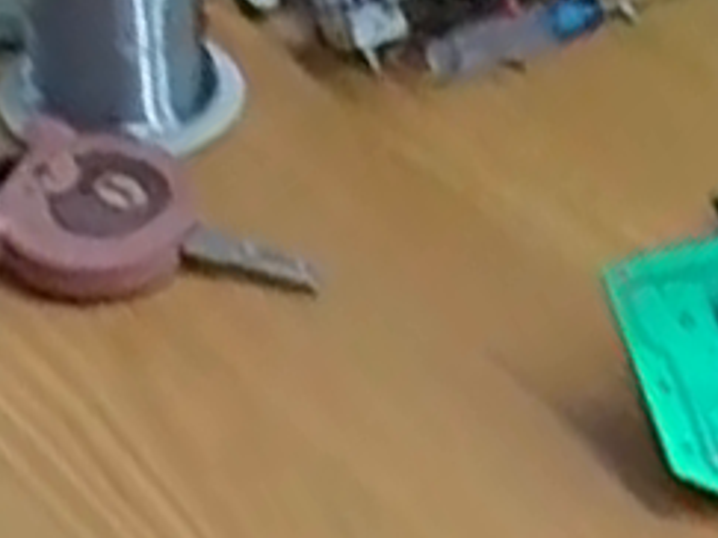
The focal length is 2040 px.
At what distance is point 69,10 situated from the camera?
1.664ft

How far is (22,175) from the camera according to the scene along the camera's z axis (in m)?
0.480

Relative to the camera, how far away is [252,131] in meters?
0.530

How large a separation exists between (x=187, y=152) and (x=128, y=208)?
0.049 metres

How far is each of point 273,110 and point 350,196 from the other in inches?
1.70

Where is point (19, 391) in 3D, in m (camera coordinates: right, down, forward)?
(-0.075, 0.027, 0.450)

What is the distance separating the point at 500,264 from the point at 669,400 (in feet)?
0.284

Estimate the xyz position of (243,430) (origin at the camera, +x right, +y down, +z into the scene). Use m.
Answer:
(-0.025, 0.036, 0.450)

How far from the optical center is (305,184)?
0.509m

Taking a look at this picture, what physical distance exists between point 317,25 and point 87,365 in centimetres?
13.8

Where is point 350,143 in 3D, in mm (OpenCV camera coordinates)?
(-2, -32, 527)

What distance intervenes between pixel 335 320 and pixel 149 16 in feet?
0.305

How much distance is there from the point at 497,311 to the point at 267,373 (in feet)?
0.187

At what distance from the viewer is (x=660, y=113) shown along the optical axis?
1.747 feet

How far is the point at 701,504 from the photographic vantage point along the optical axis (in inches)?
16.27

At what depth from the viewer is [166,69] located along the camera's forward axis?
51.9 centimetres

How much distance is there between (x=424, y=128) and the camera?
535 mm

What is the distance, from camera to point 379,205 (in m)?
0.505
